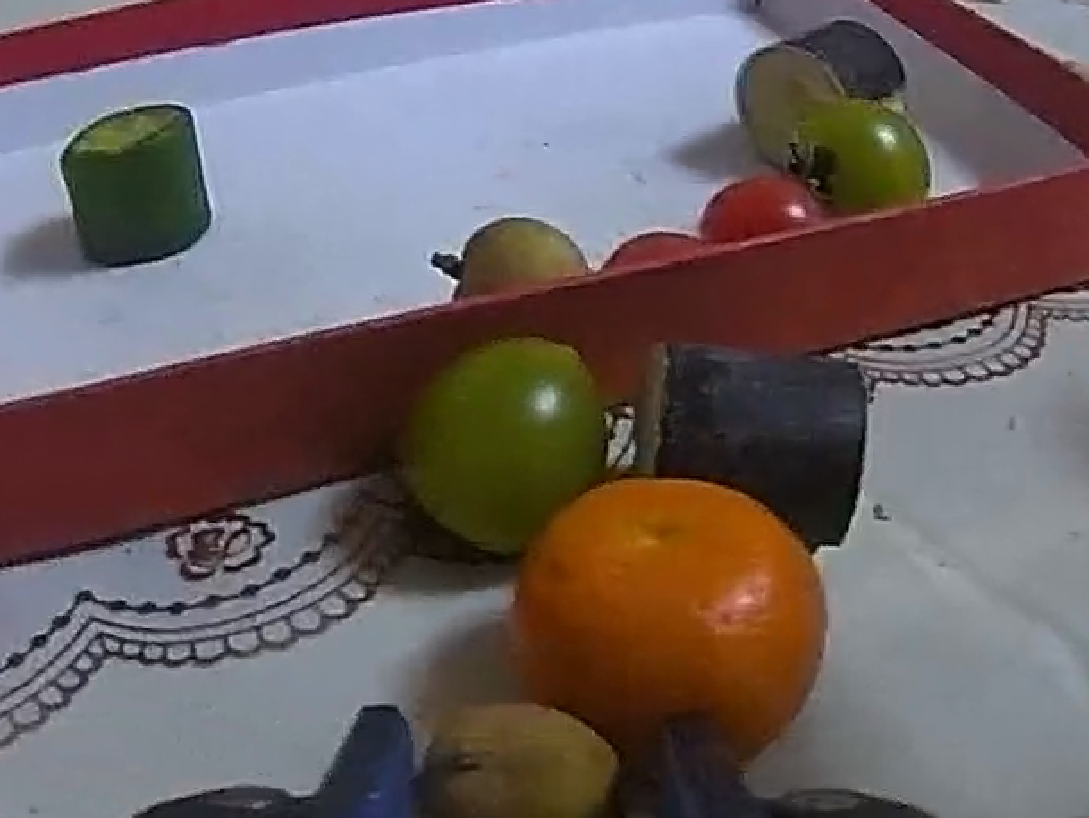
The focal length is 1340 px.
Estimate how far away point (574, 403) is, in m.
0.214
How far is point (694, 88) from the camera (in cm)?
38.2
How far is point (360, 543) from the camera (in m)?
0.228
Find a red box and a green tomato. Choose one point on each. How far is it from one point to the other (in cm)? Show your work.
Red box: at (115, 394), depth ≈ 20.9 cm
Green tomato: at (503, 443), depth ≈ 21.0 cm
Difference in the image plane ≈ 6.3 cm
Depth difference = 21.0 − 20.9 = 0.1 cm
Straight-line distance = √(difference in the image plane² + depth difference²) = √(6.3² + 0.1²) = 6.3 cm
